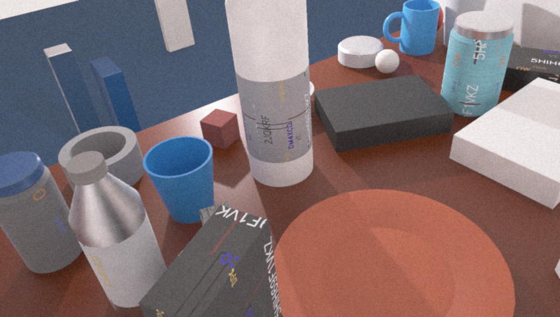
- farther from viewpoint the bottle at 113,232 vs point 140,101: point 140,101
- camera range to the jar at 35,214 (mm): 446
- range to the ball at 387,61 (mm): 782
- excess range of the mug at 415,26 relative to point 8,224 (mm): 386
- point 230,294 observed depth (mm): 272
